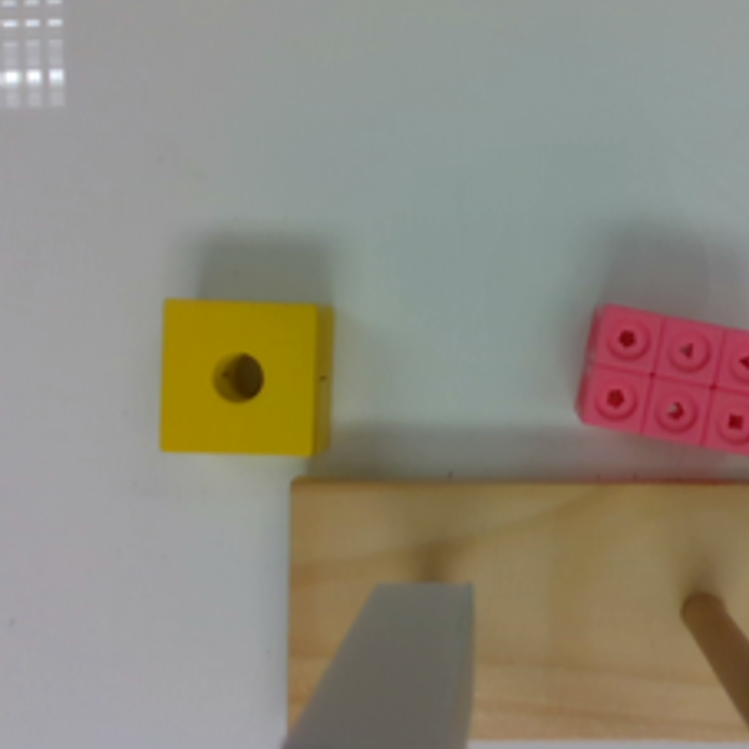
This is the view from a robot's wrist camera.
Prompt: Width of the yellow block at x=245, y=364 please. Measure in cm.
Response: 5.2 cm

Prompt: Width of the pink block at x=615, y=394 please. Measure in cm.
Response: 2.0 cm

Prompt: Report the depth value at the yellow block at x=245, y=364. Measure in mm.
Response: 348 mm

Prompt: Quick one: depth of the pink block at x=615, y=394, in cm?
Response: 32.7 cm

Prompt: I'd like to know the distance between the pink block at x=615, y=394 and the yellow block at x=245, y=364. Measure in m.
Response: 0.127 m

